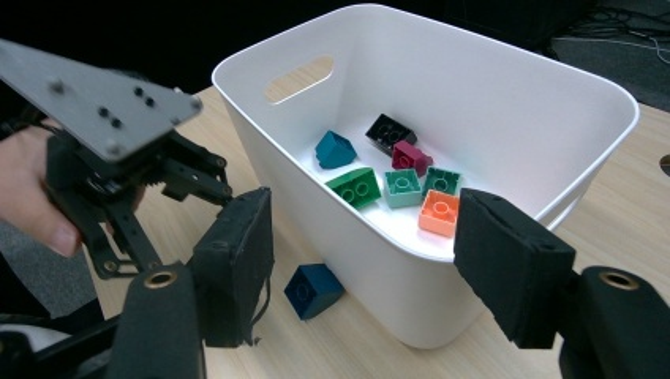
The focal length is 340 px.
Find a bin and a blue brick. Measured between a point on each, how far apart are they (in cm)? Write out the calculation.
Bin: pixel (443, 40), depth ≈ 29.1 cm
Blue brick: pixel (313, 289), depth ≈ 27.4 cm
Offset across the image ≈ 23.4 cm
Depth offset = 29.1 - 27.4 = 1.7 cm
Straight-line distance = sqrt(offset across the image^2 + depth offset^2) = sqrt(23.4^2 + 1.7^2) = 23.5 cm
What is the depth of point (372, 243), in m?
0.171
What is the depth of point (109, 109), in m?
0.174
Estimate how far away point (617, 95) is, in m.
0.203
